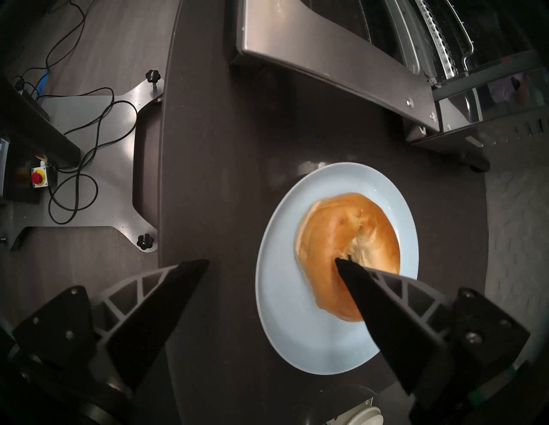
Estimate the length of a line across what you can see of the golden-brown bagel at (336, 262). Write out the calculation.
Physical span ≈ 8.6 cm
Endpoints: (313, 293), (380, 207)
Span in pixels = √((380 - 313)² + (293 - 207)²) = 109 px
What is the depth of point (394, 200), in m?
0.20
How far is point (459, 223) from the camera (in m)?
0.30
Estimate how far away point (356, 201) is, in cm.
15.6
